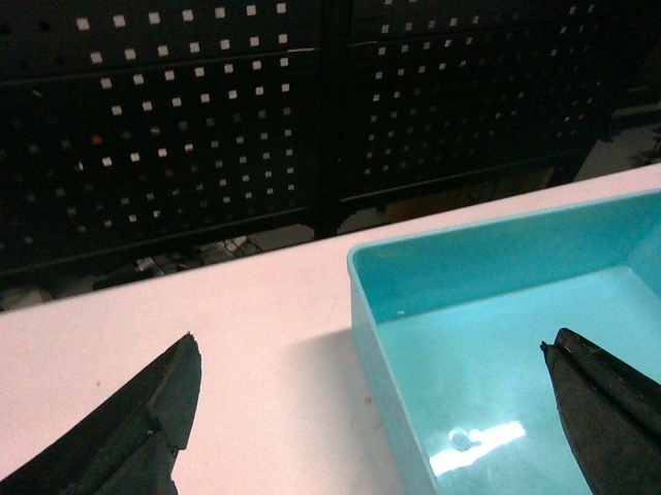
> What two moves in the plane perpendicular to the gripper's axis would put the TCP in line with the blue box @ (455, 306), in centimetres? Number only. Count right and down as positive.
[9.8, 16.1]
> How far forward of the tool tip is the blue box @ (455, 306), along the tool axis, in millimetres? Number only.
228
